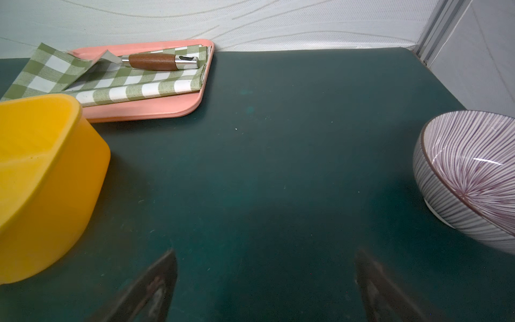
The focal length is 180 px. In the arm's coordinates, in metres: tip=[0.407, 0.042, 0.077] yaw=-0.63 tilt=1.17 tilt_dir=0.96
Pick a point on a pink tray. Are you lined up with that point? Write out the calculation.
Pink tray: at (170, 106)
Where the gripper would land if it went straight down: (264, 282)
Offset right in the picture ≈ -0.142 m
Offset up in the picture ≈ 0.206 m
Picture right, in the arm's axes = (cos(yaw), sin(yaw)) = (cos(-0.63), sin(-0.63)) = (0.808, -0.589)
Picture up, in the arm's axes = (-sin(yaw), cos(yaw)) = (0.589, 0.808)
Move = offset right × picture right + offset up × picture up = -0.142 × (0.808, -0.589) + 0.206 × (0.589, 0.808) = (0.007, 0.250) m
Goal = tip + move = (0.407, 0.042) + (0.007, 0.250) = (0.414, 0.292) m
Length of the move = √(0.007² + 0.250²) = 0.250 m
Lined up (within 0.02 m)? 0.250 ≥ 0.02, so no
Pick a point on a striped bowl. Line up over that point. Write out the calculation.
Striped bowl: at (464, 156)
Where the gripper would land if it went straight down: (264, 282)
Offset right in the picture ≈ 0.198 m
Offset up in the picture ≈ 0.096 m
Picture right, in the arm's axes = (cos(yaw), sin(yaw)) = (cos(-0.63), sin(-0.63)) = (0.808, -0.589)
Picture up, in the arm's axes = (-sin(yaw), cos(yaw)) = (0.589, 0.808)
Move = offset right × picture right + offset up × picture up = 0.198 × (0.808, -0.589) + 0.096 × (0.589, 0.808) = (0.217, -0.039) m
Goal = tip + move = (0.407, 0.042) + (0.217, -0.039) = (0.624, 0.003) m
Length of the move = √(0.217² + (-0.039)²) = 0.220 m
Lined up before the move (within 0.02 m)? 0.220 ≥ 0.02, so no
